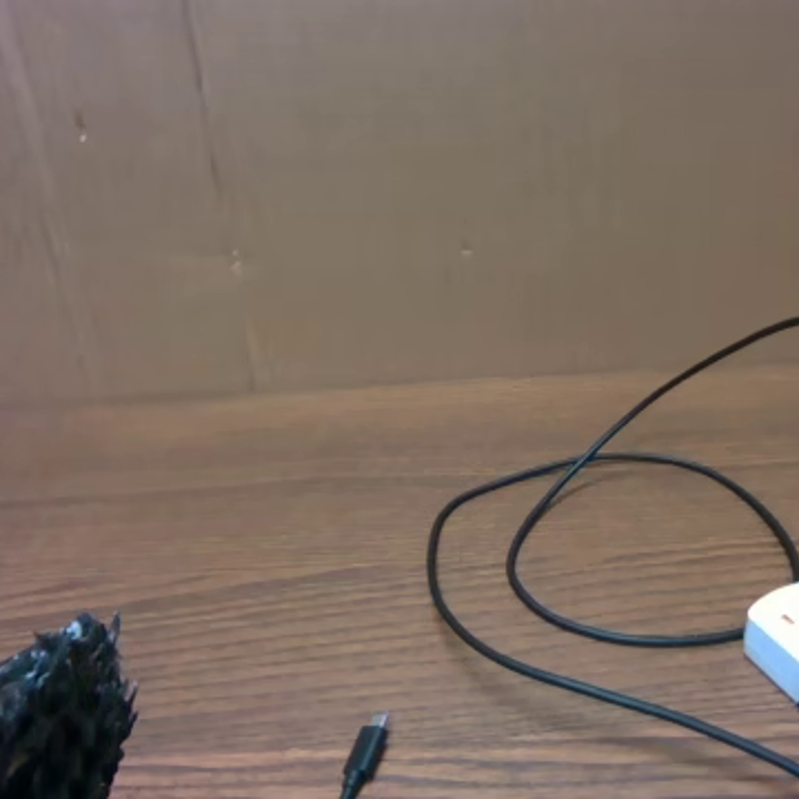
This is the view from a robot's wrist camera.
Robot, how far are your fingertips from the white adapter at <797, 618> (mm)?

approximately 278 mm

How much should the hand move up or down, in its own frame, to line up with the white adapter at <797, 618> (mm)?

down 155 mm

